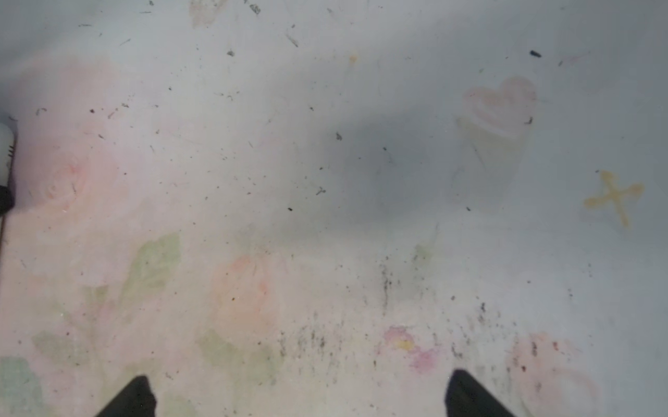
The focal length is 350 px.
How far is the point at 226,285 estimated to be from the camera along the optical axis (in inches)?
8.12

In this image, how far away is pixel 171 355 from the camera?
0.674 ft

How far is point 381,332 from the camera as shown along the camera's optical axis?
19.5 centimetres

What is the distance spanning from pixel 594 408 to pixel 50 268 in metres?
0.317

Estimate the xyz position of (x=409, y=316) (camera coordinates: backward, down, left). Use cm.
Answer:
(-19.5, 5.3, -3.8)

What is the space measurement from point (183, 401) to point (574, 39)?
0.948 feet

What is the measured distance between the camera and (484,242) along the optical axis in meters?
0.195

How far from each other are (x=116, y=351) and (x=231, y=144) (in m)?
0.140

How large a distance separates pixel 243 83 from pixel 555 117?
0.178 metres

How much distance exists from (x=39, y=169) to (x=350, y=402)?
25.3cm

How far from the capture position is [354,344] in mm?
196

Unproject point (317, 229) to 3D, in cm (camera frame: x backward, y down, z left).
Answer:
(-20.5, 1.2, 1.0)

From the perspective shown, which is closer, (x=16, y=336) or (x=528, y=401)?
(x=528, y=401)

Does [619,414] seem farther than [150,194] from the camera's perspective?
No

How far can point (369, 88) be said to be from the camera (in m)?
0.210

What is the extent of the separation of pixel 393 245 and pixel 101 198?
0.630 ft

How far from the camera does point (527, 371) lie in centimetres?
18.6

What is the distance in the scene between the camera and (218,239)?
0.689ft

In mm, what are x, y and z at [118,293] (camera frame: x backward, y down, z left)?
(-213, 51, 138)

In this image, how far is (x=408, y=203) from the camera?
0.201 m
